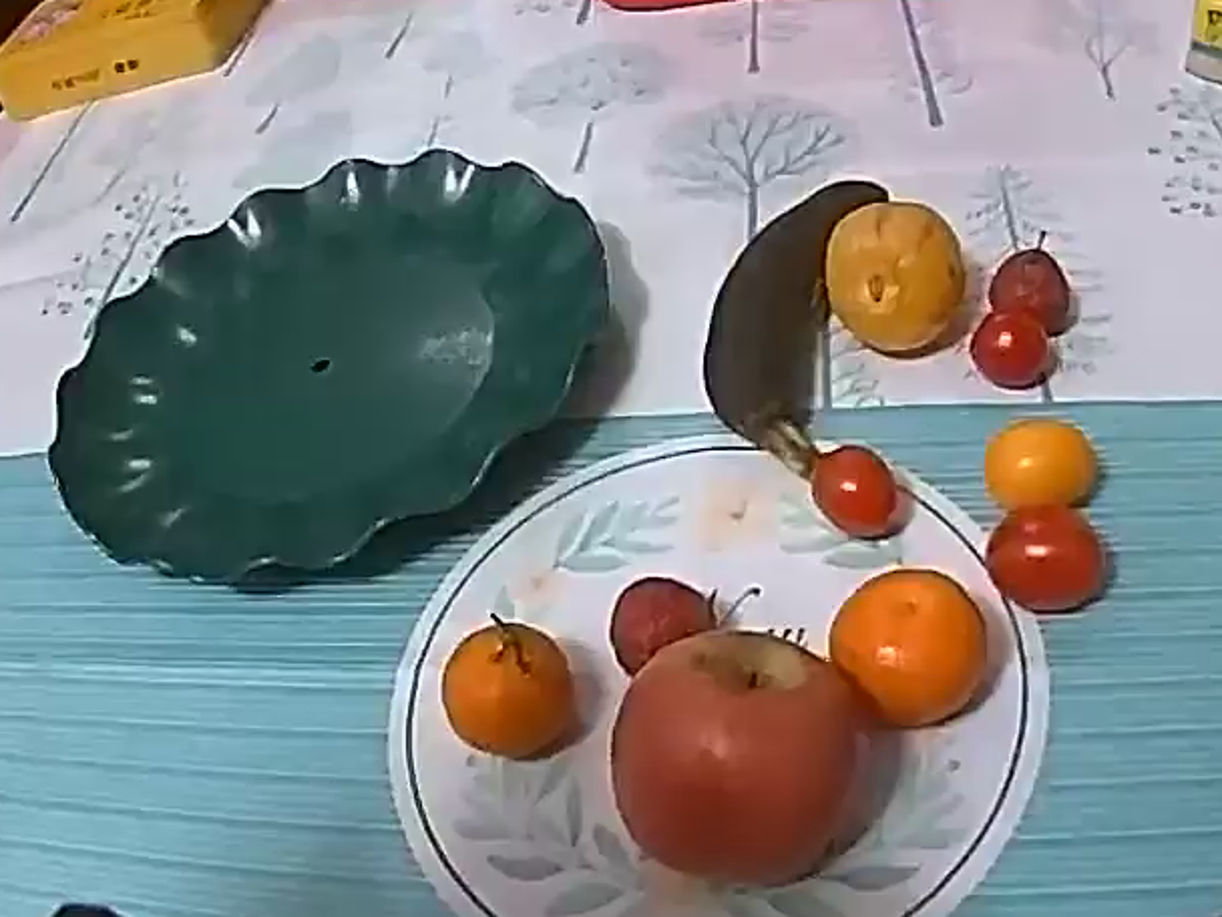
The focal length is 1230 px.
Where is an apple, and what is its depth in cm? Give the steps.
Location: (736, 749)
Edges: (711, 879), (760, 633)
Apparent size = sqrt((760 - 711)^2 + (879 - 633)^2) = 251 px
True size: about 6.6 cm
Distance from the camera = focal length * true size / apparent size = 1230 * 6.6 / 251 = 32.3 cm
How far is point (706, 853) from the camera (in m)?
0.31
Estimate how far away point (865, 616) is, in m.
0.35
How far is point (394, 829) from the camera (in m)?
0.36
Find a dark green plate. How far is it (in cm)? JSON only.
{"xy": [322, 367], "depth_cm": 49.4}
